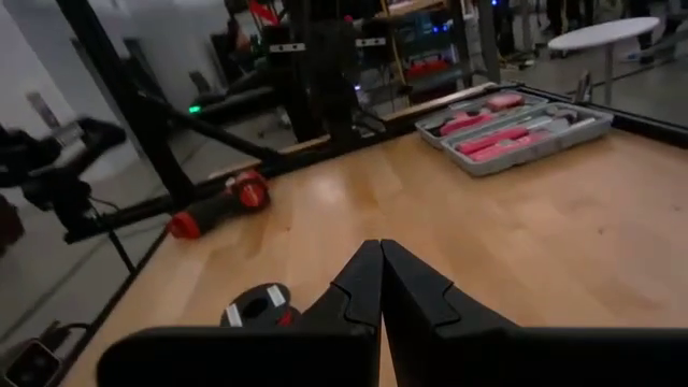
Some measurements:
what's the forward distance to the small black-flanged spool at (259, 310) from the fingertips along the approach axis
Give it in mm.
169 millimetres
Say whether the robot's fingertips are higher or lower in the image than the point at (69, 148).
lower
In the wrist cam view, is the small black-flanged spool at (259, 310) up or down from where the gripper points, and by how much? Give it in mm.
157 millimetres down
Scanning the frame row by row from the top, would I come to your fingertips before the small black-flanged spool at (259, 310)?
yes
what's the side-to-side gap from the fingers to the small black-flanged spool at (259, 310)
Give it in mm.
92 millimetres to the left
